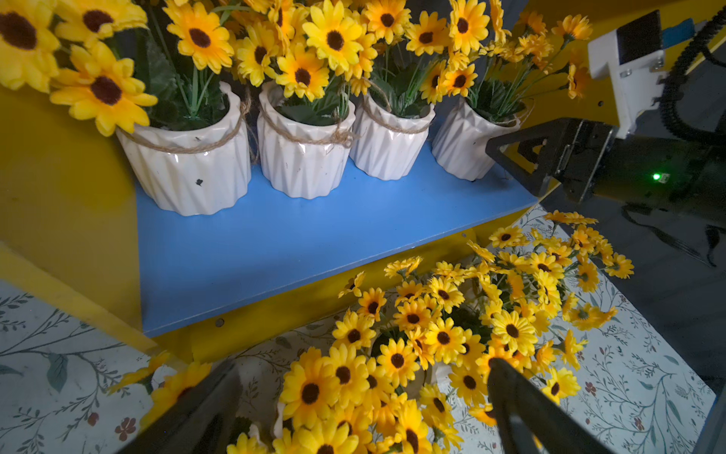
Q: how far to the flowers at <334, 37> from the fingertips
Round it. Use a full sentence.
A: The flowers at <334, 37> is located 18 cm from the end effector's fingertips.
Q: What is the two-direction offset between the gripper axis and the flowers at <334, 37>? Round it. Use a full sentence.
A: The in-plane displacement from the gripper axis to the flowers at <334, 37> amounts to 2 cm left and 12 cm up.
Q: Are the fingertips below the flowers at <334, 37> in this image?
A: Yes.
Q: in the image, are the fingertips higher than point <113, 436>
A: Yes.
